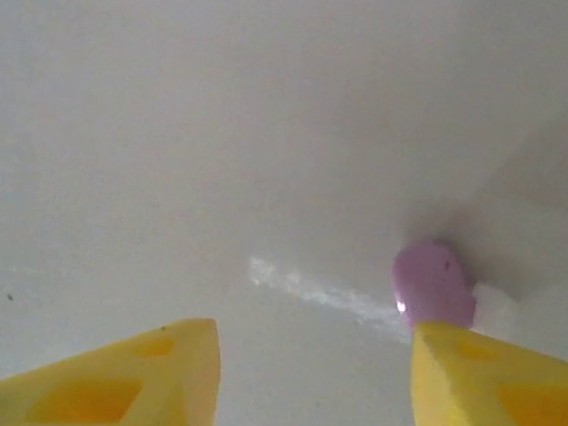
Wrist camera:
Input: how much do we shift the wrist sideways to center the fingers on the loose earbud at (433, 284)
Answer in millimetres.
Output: 25 to the right
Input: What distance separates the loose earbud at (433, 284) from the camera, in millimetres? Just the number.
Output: 114
